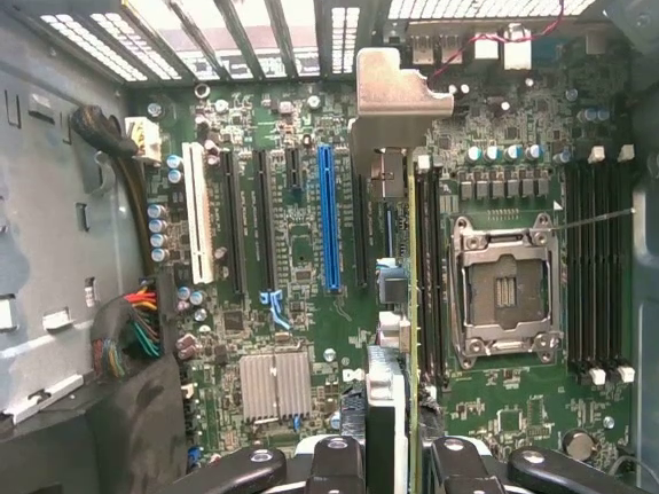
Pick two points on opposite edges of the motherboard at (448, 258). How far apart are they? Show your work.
Actual size ≈ 31.3 cm
Edge pixels: (159, 263), (627, 255)
Size in the image = √((627 − 159)² + (263 − 255)²) = 468 px
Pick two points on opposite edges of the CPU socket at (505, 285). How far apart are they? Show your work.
Actual size ≈ 8.4 cm
Edge pixels: (503, 230), (508, 353)
Size in the image = √((508 − 503)² + (353 − 230)²) = 123 px
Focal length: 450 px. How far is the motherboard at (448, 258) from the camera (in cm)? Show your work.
Distance = focal length × actual size ÷ size in the image = 450 × 31.3 ÷ 468 = 30.1 cm
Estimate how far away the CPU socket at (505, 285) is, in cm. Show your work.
Distance = focal length × actual size ÷ size in the image = 450 × 8.4 ÷ 123 = 30.7 cm
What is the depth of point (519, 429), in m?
0.316
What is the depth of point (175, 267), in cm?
28.7
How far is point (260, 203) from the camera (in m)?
0.289
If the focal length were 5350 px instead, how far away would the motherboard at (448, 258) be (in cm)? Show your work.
Distance = focal length × actual size ÷ size in the image = 5350 × 31.3 ÷ 468 = 357.8 cm
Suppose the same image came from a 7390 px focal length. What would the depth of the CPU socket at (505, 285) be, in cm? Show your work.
Distance = focal length × actual size ÷ size in the image = 7390 × 8.4 ÷ 123 = 504.7 cm
